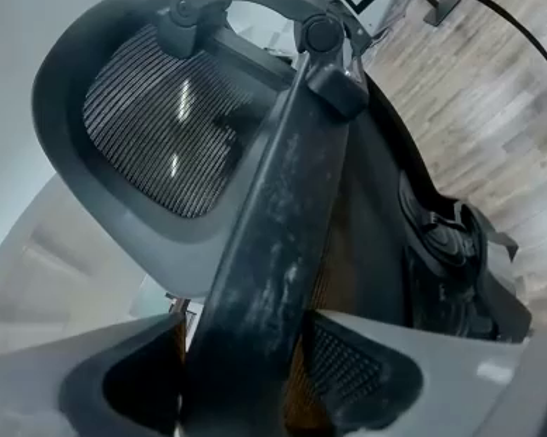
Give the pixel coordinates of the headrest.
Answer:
[159, 129]

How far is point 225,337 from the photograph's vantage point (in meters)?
0.10

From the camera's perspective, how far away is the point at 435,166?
3.775ft

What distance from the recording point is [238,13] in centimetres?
315.8

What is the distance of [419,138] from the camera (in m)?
1.36
